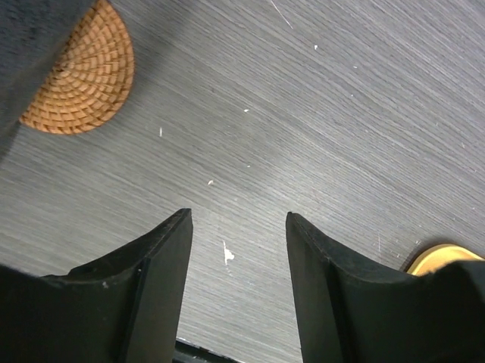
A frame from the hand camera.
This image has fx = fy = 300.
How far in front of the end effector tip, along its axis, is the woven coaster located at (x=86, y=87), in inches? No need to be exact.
4 in.
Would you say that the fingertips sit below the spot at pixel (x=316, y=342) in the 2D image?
No.
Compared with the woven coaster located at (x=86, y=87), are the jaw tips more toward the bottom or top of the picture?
Bottom.
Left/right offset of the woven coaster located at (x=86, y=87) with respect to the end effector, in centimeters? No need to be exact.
Left by 11 cm.
